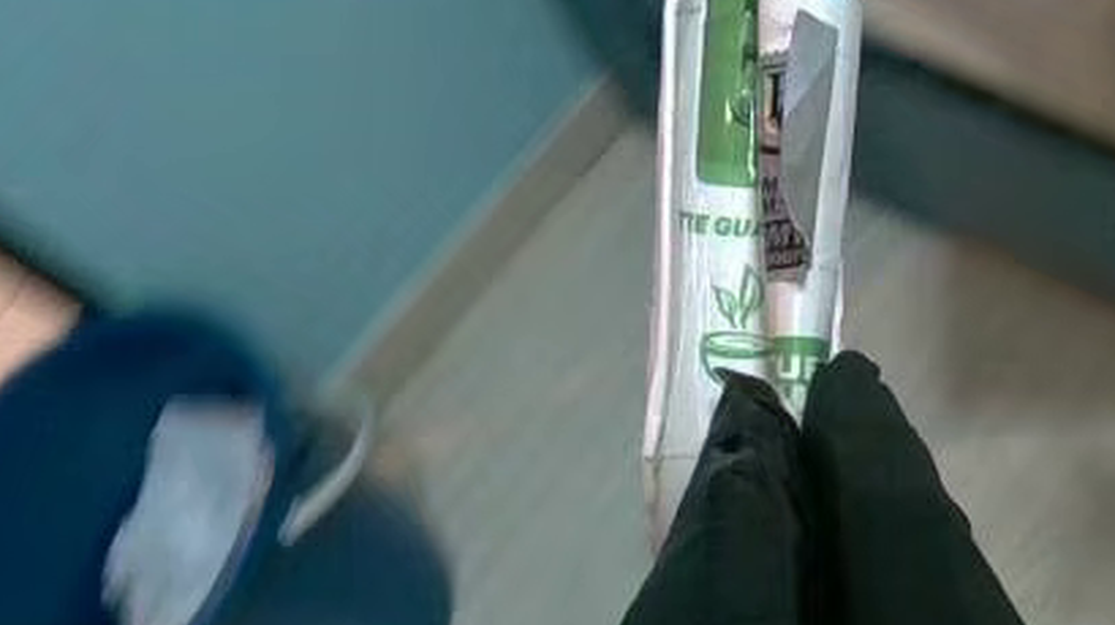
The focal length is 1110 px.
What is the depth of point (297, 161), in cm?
86.8
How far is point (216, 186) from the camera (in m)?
0.830
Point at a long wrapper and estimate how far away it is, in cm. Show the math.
Location: (760, 6)
Edge pixels: (658, 90), (854, 101)
Size in the image = sqrt((854 - 658)**2 + (101 - 90)**2) = 196 px
Physical size ~ 2.4 cm
Depth = focal length * physical size / size in the image = 1110 * 2.4 / 196 = 13.6 cm
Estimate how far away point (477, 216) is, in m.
1.043
